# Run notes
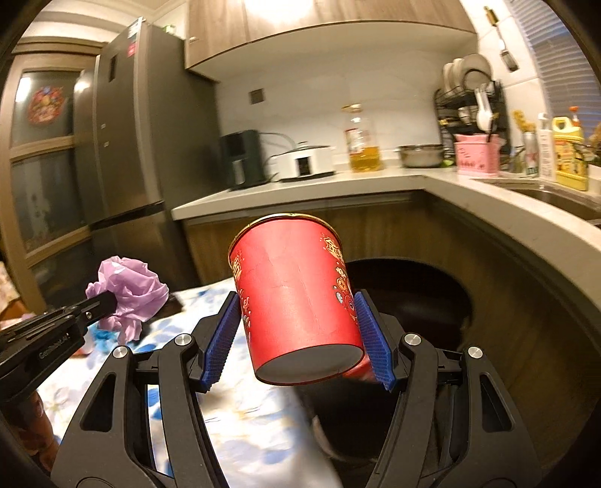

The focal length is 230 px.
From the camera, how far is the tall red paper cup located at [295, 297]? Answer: 9.9 centimeters
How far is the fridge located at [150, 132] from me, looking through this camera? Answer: 73.2 centimeters
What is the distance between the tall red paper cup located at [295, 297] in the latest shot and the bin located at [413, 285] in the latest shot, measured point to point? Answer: 28.1 centimeters
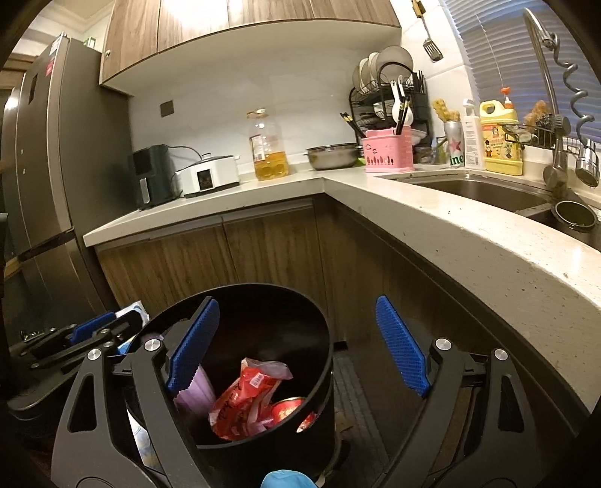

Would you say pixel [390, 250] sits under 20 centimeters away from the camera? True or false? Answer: False
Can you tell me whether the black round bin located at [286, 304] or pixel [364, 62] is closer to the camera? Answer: The black round bin located at [286, 304]
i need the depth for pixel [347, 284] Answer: 73.3 centimeters
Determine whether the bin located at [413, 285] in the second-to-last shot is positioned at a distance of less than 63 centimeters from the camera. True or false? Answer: True
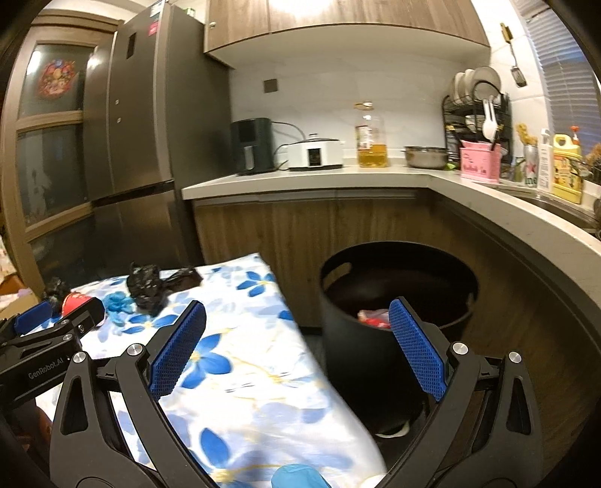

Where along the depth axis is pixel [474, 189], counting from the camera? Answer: 39.6 centimeters
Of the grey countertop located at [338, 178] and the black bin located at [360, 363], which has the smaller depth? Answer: The black bin
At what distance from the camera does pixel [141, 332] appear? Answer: 27.8 centimeters
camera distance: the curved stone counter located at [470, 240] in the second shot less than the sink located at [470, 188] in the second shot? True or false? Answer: True
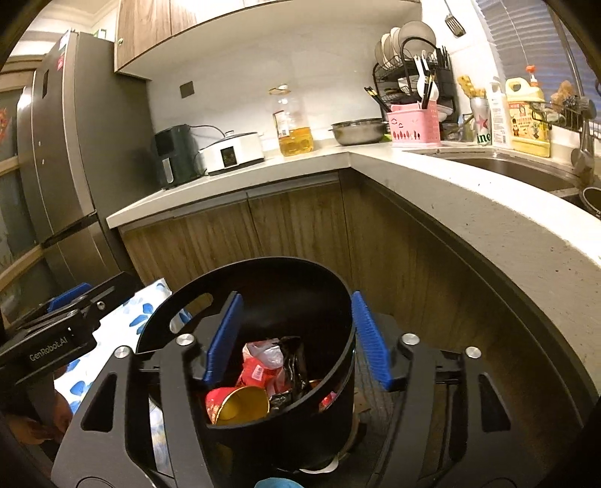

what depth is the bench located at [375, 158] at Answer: 38.6 centimeters
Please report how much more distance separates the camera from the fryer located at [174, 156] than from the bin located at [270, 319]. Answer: 62.1 centimeters
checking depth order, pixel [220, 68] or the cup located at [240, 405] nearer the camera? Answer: The cup located at [240, 405]
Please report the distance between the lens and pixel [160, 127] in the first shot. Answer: 78.1 centimeters
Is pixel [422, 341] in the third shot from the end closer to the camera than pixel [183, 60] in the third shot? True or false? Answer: True
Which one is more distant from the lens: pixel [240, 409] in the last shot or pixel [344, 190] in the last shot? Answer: Pixel [344, 190] in the last shot
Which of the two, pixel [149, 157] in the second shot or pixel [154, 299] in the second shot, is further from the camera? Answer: Pixel [149, 157] in the second shot
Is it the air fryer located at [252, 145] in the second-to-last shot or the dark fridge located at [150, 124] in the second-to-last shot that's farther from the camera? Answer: The air fryer
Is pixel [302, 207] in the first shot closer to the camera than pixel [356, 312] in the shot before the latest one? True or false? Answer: False
